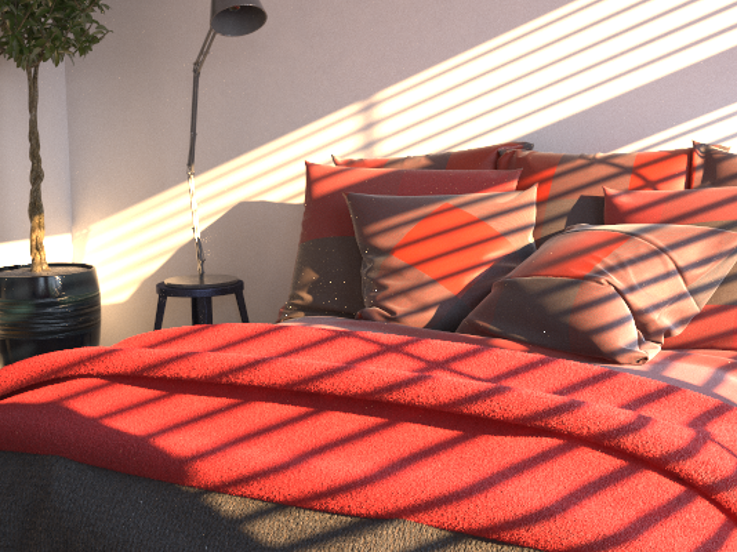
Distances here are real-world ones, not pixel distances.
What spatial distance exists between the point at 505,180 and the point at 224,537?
199 cm

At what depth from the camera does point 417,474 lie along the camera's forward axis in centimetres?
218

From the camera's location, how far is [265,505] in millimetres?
2281

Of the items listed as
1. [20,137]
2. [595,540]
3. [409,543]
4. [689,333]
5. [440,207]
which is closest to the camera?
[595,540]

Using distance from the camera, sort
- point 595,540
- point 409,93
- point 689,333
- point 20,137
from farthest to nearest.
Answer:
1. point 20,137
2. point 409,93
3. point 689,333
4. point 595,540

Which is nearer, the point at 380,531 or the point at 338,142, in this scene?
the point at 380,531

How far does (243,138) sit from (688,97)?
5.94 feet

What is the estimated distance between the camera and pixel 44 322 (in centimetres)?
460

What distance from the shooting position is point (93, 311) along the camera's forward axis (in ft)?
15.5

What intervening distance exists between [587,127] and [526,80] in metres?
0.28

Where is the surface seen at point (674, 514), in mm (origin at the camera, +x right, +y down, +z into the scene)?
(508, 396, 2019)

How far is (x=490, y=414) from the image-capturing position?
2.27m

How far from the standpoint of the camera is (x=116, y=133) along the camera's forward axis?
5.23m

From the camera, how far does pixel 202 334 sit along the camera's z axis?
3049 mm

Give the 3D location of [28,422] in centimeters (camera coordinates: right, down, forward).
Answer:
(-71, 30, 259)

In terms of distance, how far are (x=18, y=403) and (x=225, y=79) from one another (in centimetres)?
240

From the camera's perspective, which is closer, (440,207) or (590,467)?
(590,467)

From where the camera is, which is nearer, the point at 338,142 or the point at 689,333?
the point at 689,333

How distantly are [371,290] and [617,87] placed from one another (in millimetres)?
1170

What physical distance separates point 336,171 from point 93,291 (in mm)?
1218

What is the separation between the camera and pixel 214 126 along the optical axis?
497 centimetres

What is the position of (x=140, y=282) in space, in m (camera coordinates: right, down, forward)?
(-0.97, 0.03, 5.27)

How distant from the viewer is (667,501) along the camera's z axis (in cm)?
204
